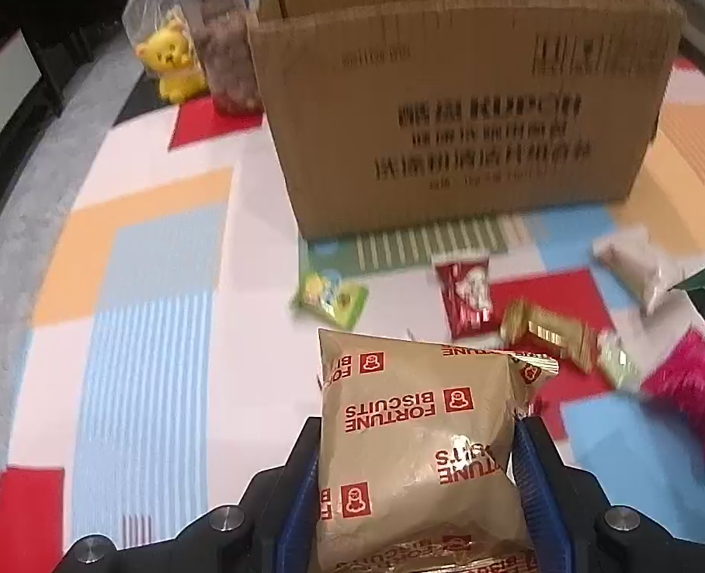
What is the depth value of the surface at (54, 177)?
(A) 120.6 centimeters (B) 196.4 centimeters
A
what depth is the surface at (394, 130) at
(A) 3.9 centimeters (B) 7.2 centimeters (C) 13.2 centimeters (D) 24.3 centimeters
D
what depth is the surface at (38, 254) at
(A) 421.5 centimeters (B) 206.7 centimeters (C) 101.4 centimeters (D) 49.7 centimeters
C
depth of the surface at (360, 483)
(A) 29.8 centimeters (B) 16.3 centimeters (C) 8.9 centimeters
C
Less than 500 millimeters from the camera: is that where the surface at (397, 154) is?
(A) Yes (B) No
A
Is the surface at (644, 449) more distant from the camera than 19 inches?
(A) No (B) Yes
A
